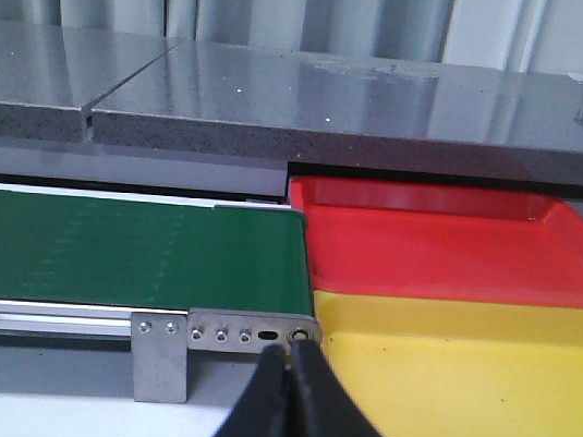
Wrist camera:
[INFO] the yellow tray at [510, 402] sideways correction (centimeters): right by 15
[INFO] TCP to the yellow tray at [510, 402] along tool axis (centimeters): 21
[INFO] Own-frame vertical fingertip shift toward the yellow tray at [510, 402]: down
